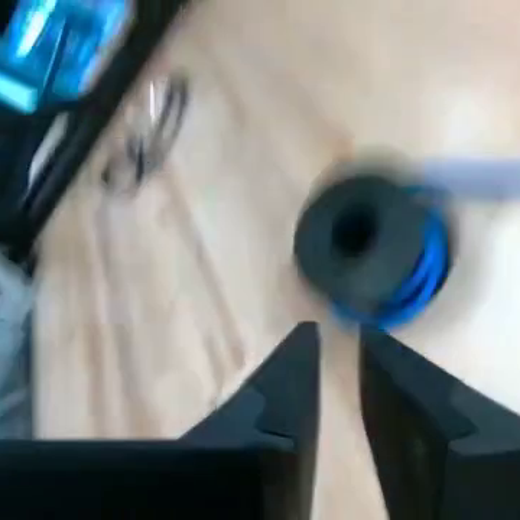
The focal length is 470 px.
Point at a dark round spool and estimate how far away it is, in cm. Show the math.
Location: (361, 230)
Opposite edges: (321, 290), (400, 185)
Size in the image = sqrt((400 - 321)^2 + (290 - 185)^2) = 131 px
Real size: about 5.7 cm
Distance = focal length * real size / size in the image = 470 * 5.7 / 131 = 20.5 cm
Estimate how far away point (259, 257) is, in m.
0.297
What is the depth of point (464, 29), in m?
0.236
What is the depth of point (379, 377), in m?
0.081
